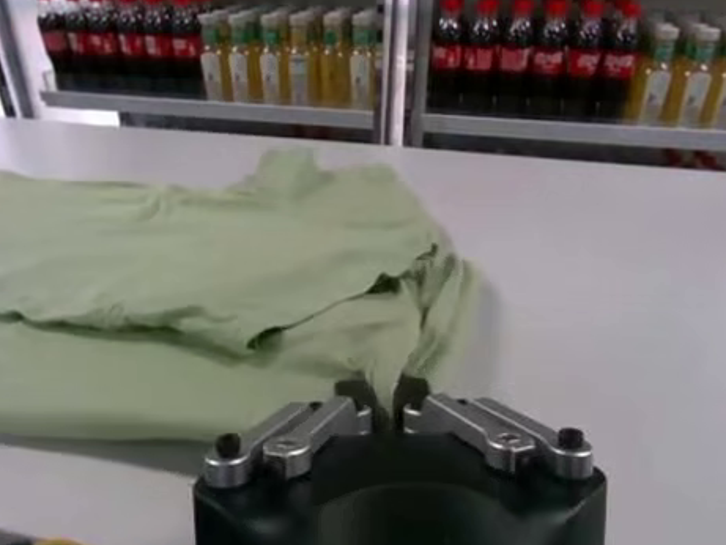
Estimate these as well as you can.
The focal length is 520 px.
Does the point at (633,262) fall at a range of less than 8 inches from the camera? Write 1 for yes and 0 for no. 0
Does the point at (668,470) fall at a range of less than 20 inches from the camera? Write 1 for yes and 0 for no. 1
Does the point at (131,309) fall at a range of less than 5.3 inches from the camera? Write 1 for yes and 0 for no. 0
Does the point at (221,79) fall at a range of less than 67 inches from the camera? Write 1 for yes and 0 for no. 1
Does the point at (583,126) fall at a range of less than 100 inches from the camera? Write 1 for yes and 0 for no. 1
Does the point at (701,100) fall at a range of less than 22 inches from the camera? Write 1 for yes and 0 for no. 0
